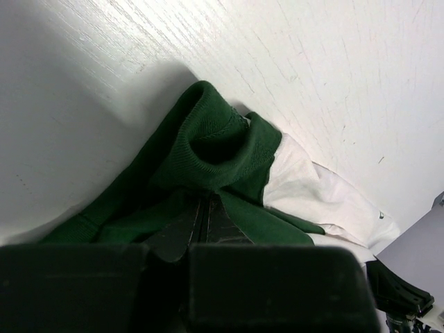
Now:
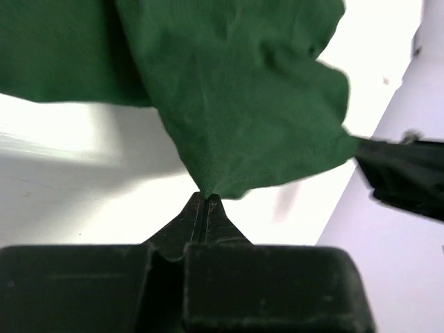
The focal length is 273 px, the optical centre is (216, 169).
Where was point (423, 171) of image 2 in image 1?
out of view
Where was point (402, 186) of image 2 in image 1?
out of view
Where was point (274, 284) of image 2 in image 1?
on the gripper
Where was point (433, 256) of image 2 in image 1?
out of view
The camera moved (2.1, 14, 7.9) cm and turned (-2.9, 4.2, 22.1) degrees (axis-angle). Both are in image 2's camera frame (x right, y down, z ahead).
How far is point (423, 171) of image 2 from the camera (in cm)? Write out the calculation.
In image 1: out of view, so can't triangulate
Estimated depth: about 21.9 cm
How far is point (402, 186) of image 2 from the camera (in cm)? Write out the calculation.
In image 1: out of view, so can't triangulate
Estimated depth: about 24.7 cm
